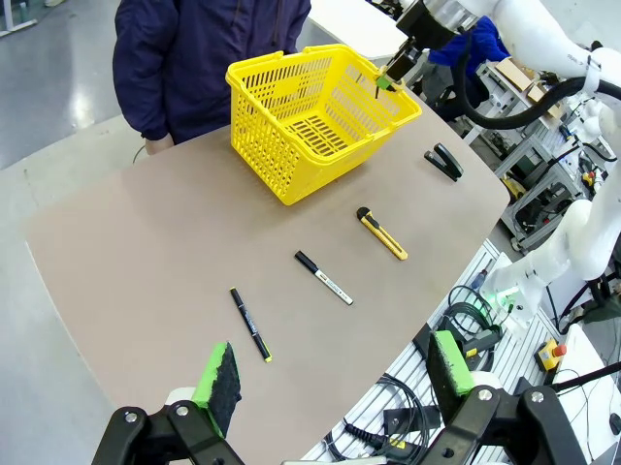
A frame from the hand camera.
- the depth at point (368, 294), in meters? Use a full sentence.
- Point (368, 294) has a depth from the camera of 0.666 m.
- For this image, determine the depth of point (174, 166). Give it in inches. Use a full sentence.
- Seen from the camera, point (174, 166) lies at a depth of 24.8 in.
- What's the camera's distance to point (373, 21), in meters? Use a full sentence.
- The camera sees point (373, 21) at a depth of 1.397 m.
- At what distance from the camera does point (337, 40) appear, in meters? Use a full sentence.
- Point (337, 40) lies at roughly 1.179 m from the camera.
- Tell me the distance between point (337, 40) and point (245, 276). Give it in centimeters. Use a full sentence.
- A string stretched from point (337, 40) to point (245, 276) would measure 105.7 cm.
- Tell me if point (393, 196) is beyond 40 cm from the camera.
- Yes
